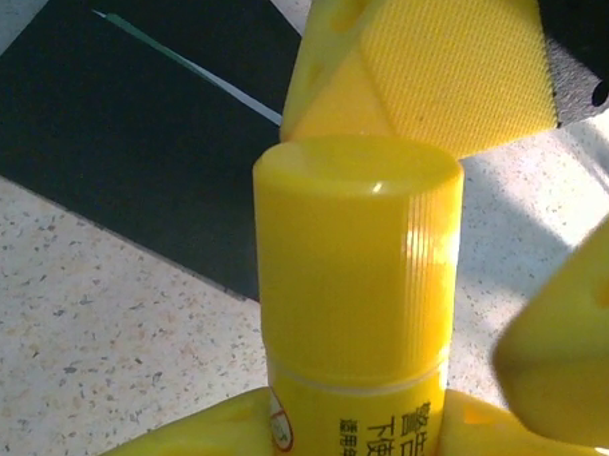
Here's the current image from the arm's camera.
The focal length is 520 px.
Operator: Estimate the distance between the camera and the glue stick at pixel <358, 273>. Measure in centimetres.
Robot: 5.5
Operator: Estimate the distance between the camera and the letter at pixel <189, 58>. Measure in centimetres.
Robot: 31.5
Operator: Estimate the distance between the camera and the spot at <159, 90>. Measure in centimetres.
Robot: 30.0
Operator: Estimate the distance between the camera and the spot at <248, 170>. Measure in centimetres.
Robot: 31.0
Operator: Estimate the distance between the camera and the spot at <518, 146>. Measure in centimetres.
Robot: 44.6
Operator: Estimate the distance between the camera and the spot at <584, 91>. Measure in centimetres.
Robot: 11.0
